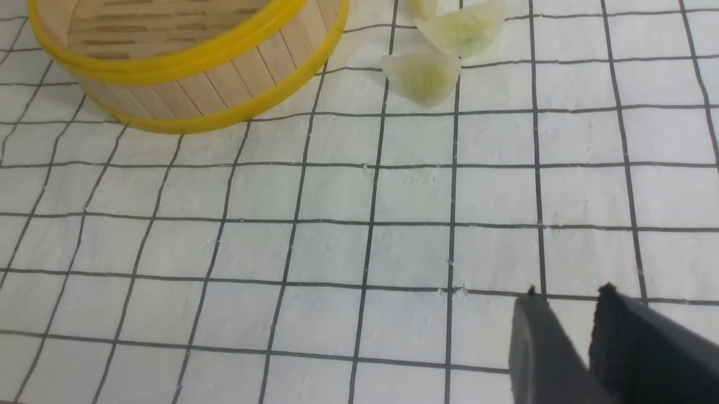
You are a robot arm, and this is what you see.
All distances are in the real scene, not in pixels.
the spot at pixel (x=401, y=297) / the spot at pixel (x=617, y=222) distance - 12.3 cm.
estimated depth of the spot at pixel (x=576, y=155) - 29.8 cm.
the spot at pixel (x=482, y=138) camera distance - 31.5 cm.
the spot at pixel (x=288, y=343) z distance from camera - 27.8 cm.
